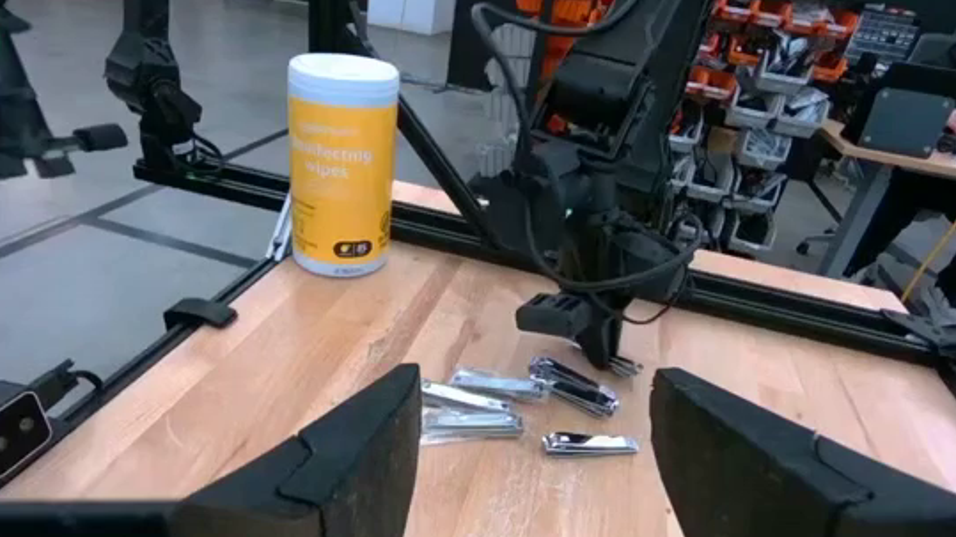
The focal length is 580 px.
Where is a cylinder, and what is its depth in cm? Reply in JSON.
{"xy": [341, 84], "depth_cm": 52.1}
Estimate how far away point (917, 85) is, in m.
1.81
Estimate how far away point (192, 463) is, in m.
0.39
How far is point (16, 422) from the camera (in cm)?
35.4
